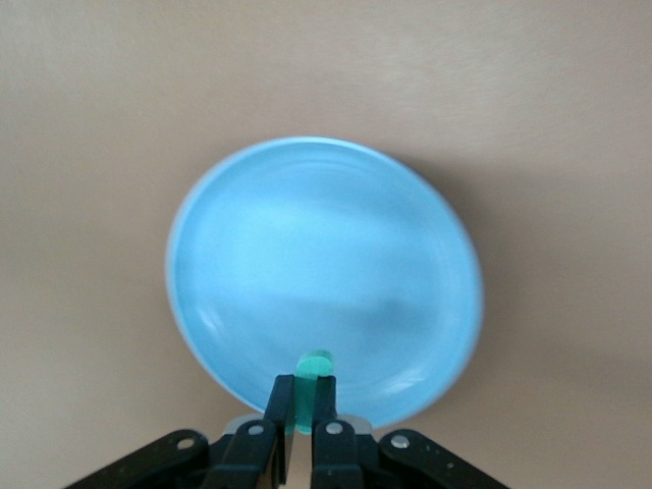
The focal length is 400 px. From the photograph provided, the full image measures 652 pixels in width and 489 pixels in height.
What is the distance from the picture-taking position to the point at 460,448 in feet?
0.932

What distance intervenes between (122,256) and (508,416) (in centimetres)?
30.2

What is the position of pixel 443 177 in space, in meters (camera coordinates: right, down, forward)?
(0.068, -0.042, 0.234)

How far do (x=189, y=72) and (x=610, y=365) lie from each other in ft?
1.054

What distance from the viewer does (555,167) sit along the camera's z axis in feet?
0.720

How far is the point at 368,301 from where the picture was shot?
0.847ft

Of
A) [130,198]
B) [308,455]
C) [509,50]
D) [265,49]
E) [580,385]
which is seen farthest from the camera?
[308,455]

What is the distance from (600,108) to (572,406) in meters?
0.186

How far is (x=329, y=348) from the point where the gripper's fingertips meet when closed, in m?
0.110

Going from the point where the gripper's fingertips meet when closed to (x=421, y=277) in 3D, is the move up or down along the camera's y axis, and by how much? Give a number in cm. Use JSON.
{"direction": "up", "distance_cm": 4.5}

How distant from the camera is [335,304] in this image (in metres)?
0.264

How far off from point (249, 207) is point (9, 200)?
20.2 cm

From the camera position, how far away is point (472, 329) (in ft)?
0.766

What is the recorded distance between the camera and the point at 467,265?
0.220 m

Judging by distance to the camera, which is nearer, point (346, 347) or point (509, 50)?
point (509, 50)

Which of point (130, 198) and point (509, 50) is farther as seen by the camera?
point (130, 198)

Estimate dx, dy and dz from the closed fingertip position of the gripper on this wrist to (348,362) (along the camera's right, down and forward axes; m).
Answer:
(0.024, 0.016, 0.108)

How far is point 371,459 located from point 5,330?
380mm

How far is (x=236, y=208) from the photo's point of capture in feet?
0.843

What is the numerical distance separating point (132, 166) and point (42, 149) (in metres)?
0.074

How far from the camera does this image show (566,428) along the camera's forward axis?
0.263 m

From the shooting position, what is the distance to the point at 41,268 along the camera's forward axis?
31.7cm

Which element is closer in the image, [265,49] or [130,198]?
[265,49]

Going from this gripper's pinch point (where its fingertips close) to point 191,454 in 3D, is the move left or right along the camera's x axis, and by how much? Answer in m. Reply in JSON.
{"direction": "left", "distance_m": 0.027}

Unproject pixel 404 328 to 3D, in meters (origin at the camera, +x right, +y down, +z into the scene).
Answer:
(0.049, 0.052, 0.256)

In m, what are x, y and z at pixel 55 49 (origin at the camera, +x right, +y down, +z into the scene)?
(-0.182, -0.132, 0.260)

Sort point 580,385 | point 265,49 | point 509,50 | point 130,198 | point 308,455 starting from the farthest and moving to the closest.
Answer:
point 308,455 → point 130,198 → point 580,385 → point 265,49 → point 509,50
